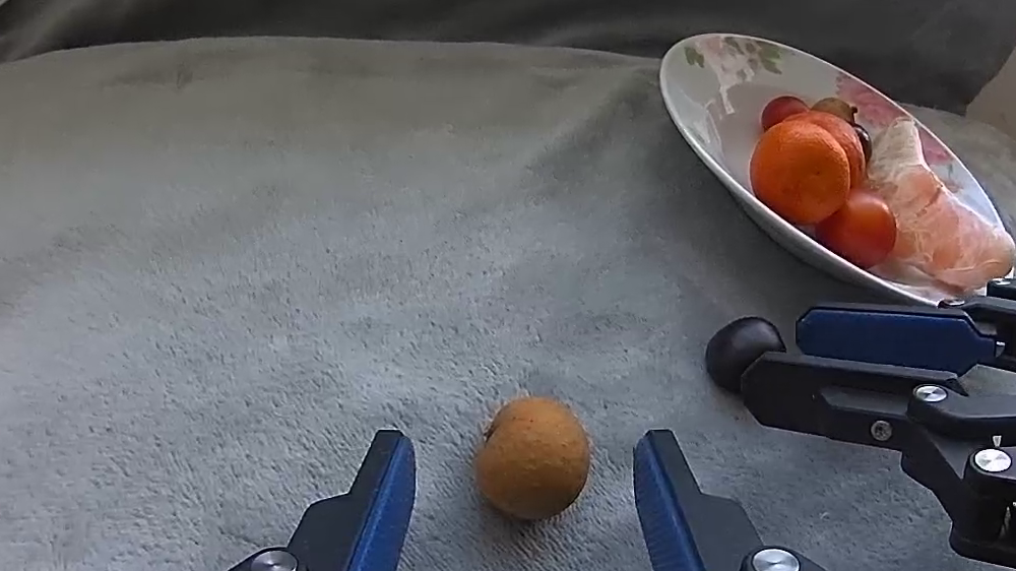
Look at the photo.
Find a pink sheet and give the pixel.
not visible
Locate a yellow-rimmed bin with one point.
not in this picture
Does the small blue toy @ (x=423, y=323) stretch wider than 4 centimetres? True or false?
not in the image
